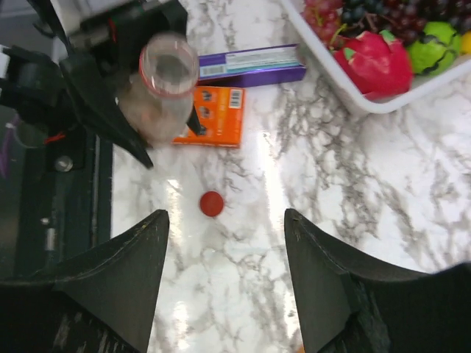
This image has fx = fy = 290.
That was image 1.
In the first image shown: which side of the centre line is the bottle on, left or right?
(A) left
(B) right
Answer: A
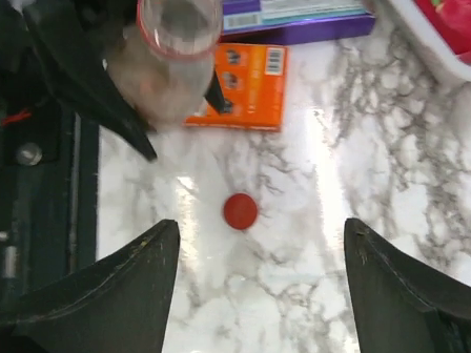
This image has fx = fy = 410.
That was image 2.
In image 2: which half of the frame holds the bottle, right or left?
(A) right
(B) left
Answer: B
